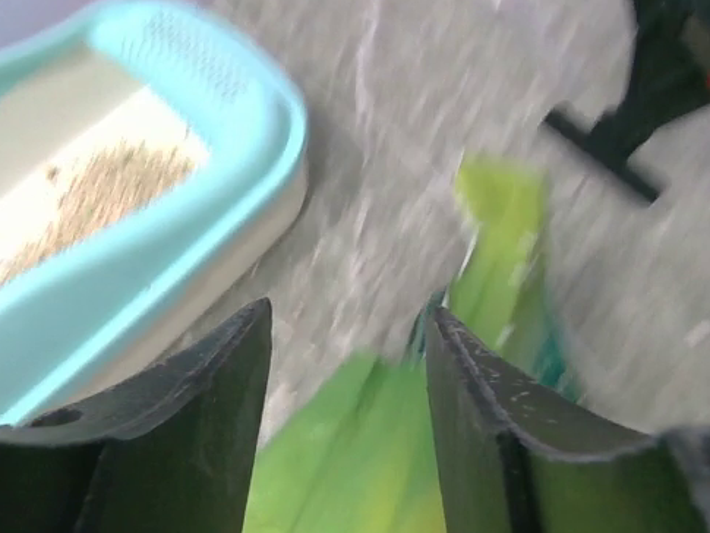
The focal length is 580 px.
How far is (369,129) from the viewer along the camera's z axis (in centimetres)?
55.4

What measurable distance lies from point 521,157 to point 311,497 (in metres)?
0.359

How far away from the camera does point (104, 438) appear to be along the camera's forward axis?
0.214ft

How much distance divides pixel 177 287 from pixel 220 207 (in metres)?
0.067

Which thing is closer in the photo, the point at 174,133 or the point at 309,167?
the point at 309,167

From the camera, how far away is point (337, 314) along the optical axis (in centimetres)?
47.9

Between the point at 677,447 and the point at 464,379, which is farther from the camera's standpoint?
the point at 464,379

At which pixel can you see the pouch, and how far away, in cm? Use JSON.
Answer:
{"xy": [346, 481], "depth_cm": 24.6}

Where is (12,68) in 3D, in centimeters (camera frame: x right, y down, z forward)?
(-32.5, -18.9, 54.3)

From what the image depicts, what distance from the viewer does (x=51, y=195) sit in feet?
2.015

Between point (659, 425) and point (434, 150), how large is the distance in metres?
0.290

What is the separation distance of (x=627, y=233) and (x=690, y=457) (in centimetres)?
45.9

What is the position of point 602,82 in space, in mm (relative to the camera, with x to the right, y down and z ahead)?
(227, -168, 511)

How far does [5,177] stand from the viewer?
609 mm

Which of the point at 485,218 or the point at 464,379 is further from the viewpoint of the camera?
the point at 485,218

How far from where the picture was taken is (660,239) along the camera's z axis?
438 mm

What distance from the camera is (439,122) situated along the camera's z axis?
538 mm

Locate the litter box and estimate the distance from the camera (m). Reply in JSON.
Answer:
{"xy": [185, 261], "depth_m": 0.422}

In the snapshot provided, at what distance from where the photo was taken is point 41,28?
1.933 ft
